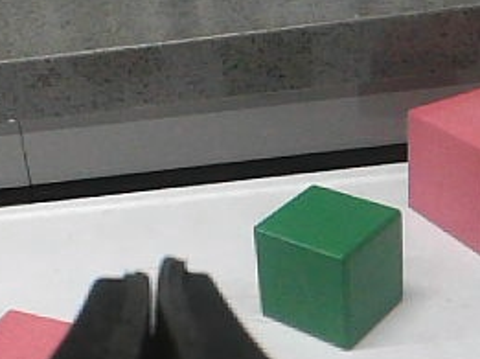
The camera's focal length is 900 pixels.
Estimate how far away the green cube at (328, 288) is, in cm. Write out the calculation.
Real size ~ 6.9 cm
Edge pixels: (328, 190), (328, 341)
Apparent size = 341 - 190 = 151 px
Distance from the camera = focal length * real size / apparent size = 900 * 6.9 / 151 = 41.1 cm
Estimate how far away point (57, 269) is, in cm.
49.1
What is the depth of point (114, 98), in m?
0.530
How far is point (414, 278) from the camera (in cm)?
44.3
